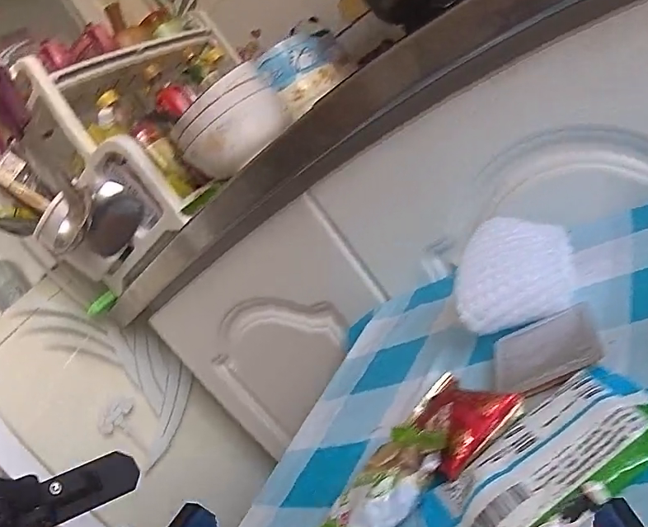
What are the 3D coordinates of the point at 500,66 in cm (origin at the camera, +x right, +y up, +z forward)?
(12.9, 16.0, 36.1)

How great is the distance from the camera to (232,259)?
612 millimetres

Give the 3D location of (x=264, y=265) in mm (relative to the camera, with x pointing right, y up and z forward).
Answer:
(-70, -1, 593)

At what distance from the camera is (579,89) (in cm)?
34.0

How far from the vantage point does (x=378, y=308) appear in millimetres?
524

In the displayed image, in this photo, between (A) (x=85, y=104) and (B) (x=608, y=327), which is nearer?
(B) (x=608, y=327)

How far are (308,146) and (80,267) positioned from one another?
427 millimetres

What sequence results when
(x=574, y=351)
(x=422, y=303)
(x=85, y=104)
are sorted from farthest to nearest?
(x=85, y=104), (x=422, y=303), (x=574, y=351)

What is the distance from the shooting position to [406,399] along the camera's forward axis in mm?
332

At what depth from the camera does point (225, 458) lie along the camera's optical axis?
85.4cm

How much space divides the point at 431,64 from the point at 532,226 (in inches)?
5.95

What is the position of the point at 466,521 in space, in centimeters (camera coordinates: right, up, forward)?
(5.8, -10.7, 18.6)

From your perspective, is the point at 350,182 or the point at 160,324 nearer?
the point at 350,182

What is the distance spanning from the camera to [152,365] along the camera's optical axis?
831 mm

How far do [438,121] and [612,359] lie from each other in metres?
0.26

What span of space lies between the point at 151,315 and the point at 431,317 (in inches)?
20.17

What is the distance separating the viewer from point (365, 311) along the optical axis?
55.0cm

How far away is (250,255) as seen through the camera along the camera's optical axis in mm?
594

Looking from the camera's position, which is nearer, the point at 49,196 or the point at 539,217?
the point at 539,217

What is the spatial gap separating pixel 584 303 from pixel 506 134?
0.17 m

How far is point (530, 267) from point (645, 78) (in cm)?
18.6

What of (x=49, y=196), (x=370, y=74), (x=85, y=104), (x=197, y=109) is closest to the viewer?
(x=370, y=74)

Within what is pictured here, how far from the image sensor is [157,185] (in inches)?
23.63
